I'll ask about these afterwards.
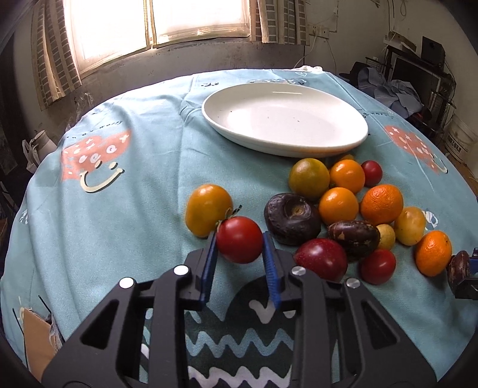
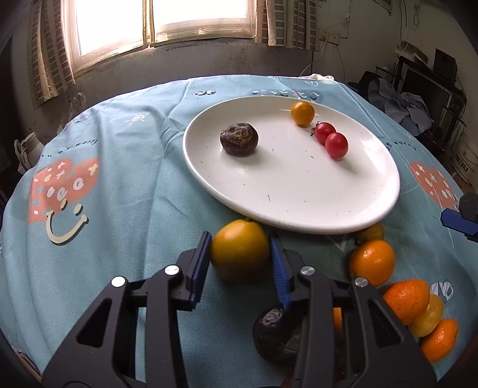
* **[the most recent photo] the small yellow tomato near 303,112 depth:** 0.24 m
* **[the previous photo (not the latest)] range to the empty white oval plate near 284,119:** 0.27 m
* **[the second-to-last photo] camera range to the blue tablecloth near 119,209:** 0.16 m
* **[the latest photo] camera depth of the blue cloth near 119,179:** 0.17 m
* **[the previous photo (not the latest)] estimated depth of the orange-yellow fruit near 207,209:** 0.13 m
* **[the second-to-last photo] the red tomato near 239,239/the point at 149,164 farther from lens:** The point at 149,164
